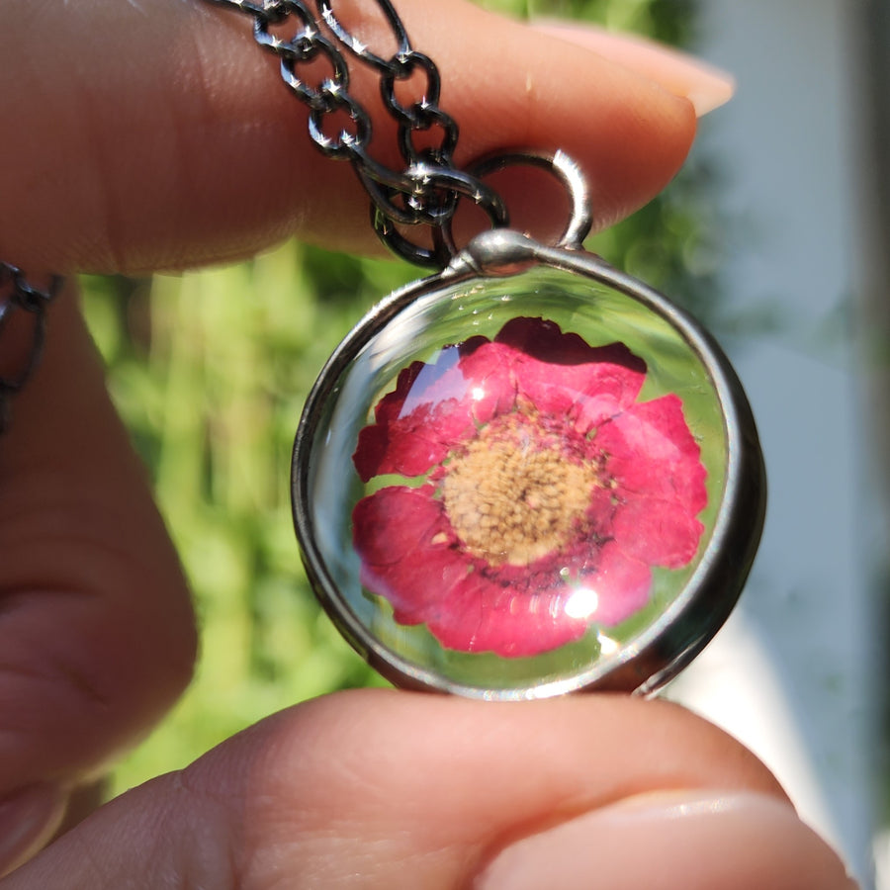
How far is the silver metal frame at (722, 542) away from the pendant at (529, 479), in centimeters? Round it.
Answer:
1 cm
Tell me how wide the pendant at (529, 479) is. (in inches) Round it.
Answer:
1 in
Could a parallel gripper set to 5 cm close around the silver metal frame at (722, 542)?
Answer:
Yep
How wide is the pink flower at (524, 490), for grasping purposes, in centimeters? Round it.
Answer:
2 cm
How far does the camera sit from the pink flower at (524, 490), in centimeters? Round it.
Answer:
9 cm
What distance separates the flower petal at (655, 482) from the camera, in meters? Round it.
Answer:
0.09 m
